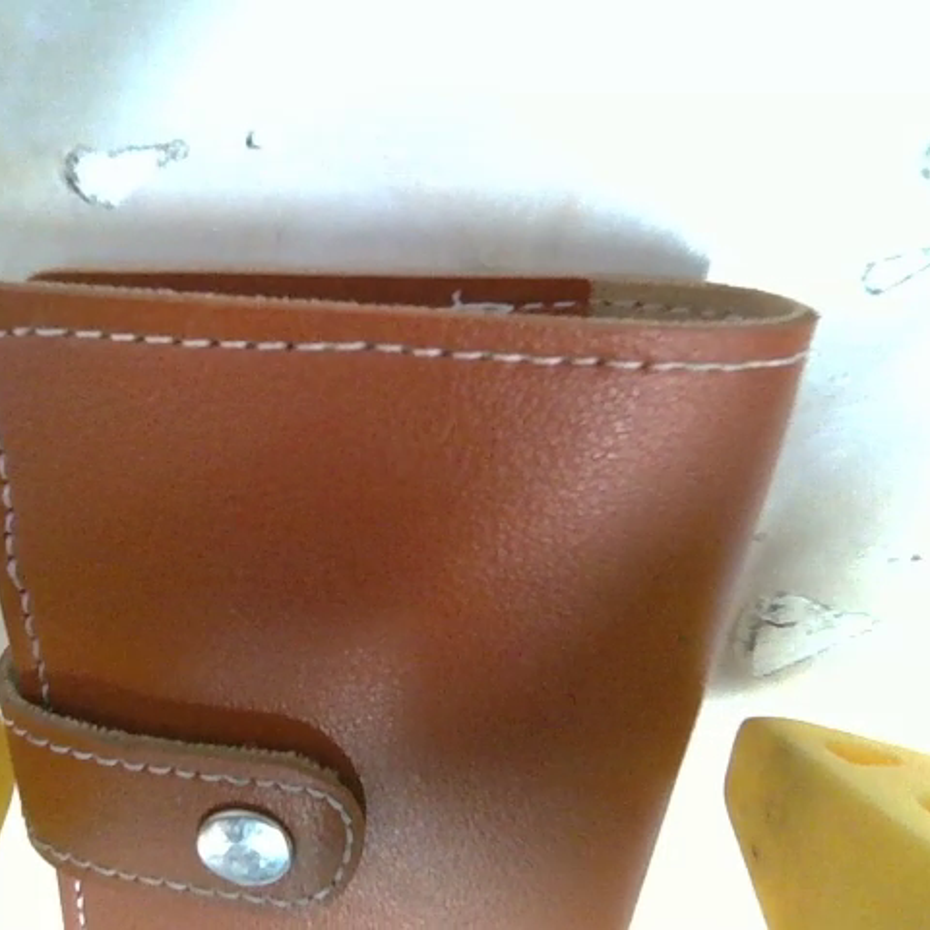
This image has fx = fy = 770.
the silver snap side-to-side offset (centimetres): left 1.3
